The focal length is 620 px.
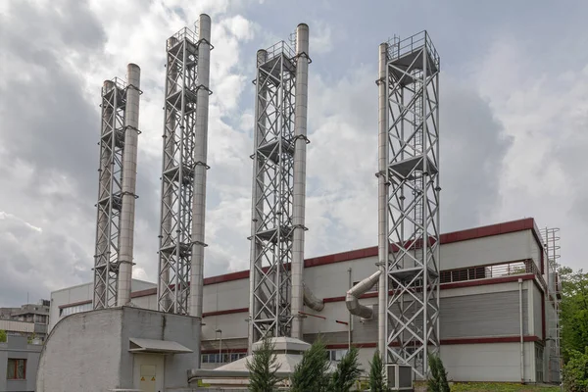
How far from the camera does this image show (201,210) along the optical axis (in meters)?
58.8

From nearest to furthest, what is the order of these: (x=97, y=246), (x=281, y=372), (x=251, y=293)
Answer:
(x=281, y=372)
(x=251, y=293)
(x=97, y=246)

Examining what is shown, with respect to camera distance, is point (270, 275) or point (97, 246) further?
point (97, 246)

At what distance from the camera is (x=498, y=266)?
4184 cm

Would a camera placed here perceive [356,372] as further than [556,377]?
No

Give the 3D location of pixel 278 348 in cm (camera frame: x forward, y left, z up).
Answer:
(3681, 90, -899)

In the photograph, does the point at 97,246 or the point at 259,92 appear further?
the point at 97,246

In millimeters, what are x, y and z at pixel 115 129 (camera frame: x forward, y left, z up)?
(68812, 19732, 7298)

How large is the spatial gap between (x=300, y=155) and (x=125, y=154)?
22.3 meters

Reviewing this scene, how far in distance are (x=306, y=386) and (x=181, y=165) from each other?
131ft

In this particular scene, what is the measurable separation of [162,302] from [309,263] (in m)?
15.5

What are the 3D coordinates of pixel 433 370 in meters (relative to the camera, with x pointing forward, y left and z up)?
(30.91, -6.92, -8.67)

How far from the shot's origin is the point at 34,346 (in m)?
55.9

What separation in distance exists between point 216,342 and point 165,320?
93.7ft

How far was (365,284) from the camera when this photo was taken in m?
44.9

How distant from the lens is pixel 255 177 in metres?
55.8

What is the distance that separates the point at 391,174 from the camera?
46250 mm

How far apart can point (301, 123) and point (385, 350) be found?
21.1 m

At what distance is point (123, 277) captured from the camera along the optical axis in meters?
62.7

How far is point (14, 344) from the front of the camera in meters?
51.0

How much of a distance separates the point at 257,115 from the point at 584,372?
34.3 meters

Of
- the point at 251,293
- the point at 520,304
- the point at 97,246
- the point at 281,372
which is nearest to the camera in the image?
the point at 281,372

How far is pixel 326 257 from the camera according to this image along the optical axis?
169ft
